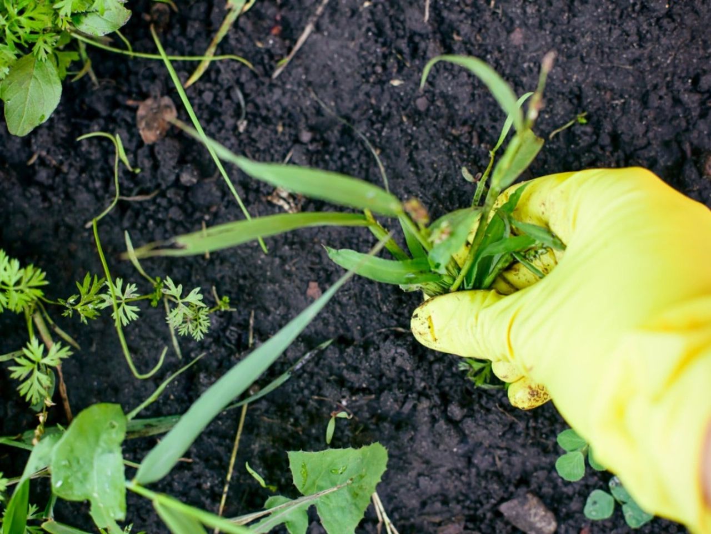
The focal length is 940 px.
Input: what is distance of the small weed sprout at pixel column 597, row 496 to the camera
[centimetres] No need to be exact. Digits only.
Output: 58
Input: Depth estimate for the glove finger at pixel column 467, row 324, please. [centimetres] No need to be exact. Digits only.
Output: 50
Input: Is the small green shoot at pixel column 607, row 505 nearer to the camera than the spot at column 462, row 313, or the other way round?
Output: spot at column 462, row 313
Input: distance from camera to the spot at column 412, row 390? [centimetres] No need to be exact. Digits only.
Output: 60
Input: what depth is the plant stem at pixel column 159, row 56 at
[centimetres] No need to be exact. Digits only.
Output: 59
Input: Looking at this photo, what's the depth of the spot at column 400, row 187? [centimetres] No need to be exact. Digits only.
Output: 60
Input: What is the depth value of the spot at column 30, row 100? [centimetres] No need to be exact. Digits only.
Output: 54
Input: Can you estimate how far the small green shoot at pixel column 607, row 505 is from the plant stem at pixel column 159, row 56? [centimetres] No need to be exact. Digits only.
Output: 39
